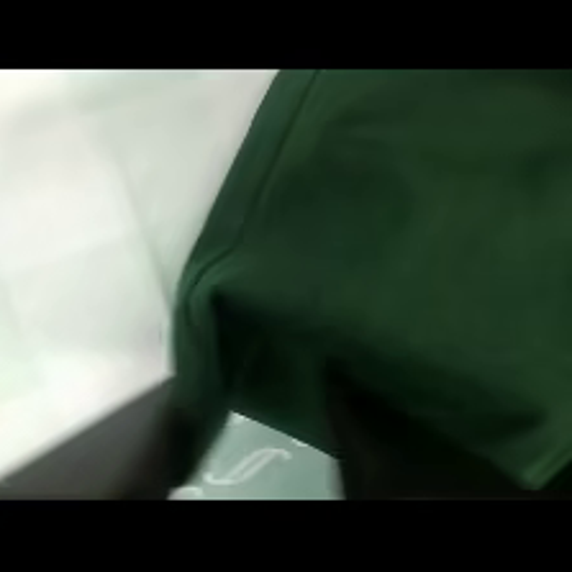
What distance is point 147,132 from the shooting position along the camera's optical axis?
0.644ft

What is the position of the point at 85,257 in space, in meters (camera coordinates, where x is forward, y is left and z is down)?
(0.197, 0.065, -0.009)

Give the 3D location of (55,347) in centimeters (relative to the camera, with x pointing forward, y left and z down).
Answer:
(19.9, 7.5, 2.0)

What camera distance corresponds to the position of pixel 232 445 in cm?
22.7

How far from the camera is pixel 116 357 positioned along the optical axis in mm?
206

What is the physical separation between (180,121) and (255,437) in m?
0.116

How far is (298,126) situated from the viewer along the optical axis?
213mm

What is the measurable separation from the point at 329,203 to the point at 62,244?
0.091 m

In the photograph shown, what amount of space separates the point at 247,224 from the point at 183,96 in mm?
47

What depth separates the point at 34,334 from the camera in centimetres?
19.6

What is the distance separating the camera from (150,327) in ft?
0.682

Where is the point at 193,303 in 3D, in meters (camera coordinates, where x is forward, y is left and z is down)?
(0.208, 0.031, 0.006)

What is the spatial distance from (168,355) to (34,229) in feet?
0.198

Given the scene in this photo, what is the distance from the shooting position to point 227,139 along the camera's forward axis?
20.5 centimetres

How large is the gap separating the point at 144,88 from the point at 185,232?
0.155 feet

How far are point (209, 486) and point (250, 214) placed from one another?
101 millimetres

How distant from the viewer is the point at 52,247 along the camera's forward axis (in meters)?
0.193

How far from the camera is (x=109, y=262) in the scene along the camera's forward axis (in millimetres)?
200
